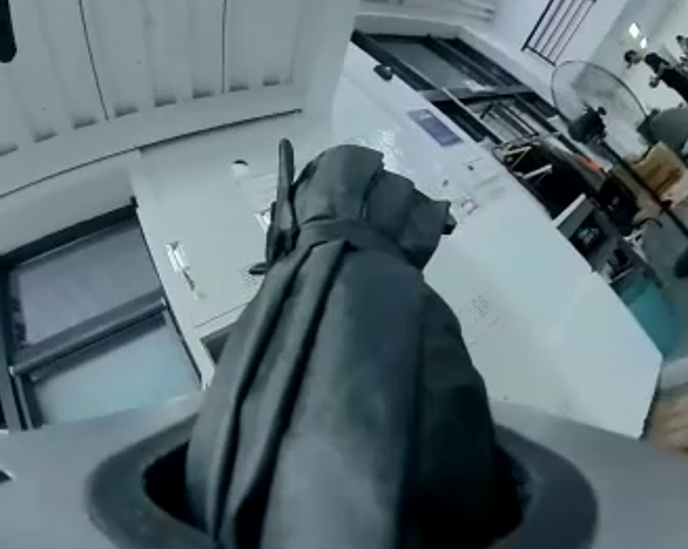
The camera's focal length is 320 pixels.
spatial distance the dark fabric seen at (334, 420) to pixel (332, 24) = 205 centimetres.
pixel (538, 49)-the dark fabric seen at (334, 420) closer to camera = The dark fabric seen at (334, 420).
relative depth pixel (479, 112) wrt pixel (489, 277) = 237 centimetres.
